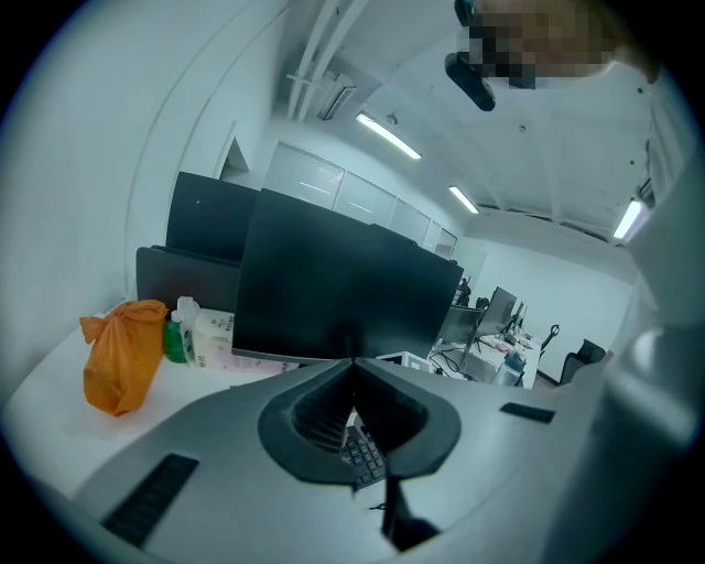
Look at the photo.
### Distance from camera: which is greater, pixel [365, 192] or pixel [392, 320]?
pixel [365, 192]

### quick q: pixel [321, 161] under 100 centimeters from the cam? Reply YES or NO.
NO

### I wonder if pixel [313, 156] is further away from the camera than pixel [247, 270]. Reply YES or NO.
YES

### Does pixel [392, 263] sit beyond the 60 centimeters mark from the camera? Reply YES or NO.
NO

### Distance from pixel [321, 161] to pixel [365, 192], in centimetres?
95.1 centimeters

### Pixel [313, 156] from pixel [392, 263], distance, in centimetres?
284.9 centimeters

